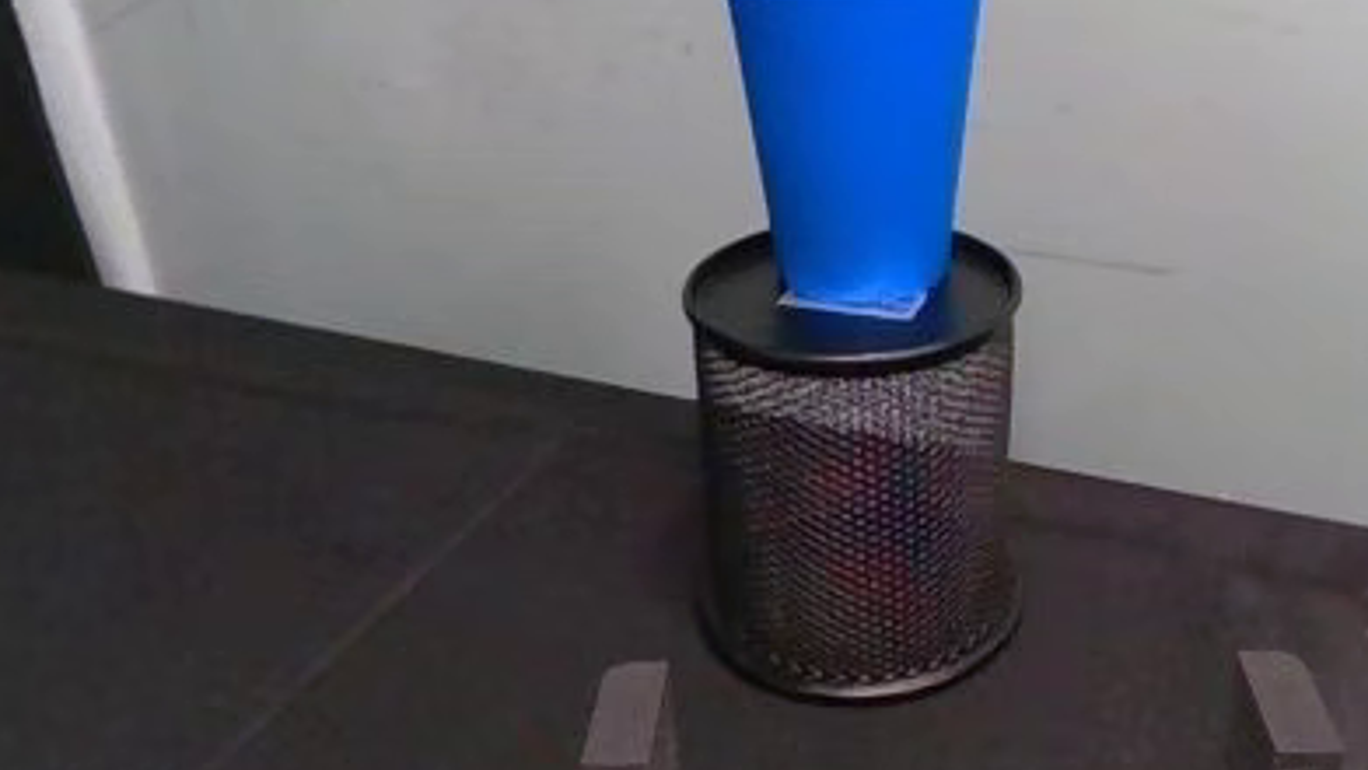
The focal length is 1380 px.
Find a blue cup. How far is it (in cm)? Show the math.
Position in the image: (858, 22)
Endpoints: (753, 120), (963, 120)
Size in pixels = 963 − 753 = 210 px
Physical size ≈ 4.9 cm
Distance = focal length × physical size / size in pixels = 1380 × 4.9 / 210 = 32.2 cm
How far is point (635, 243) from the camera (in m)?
0.820
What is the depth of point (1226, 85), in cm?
63.5
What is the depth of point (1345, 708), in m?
0.339
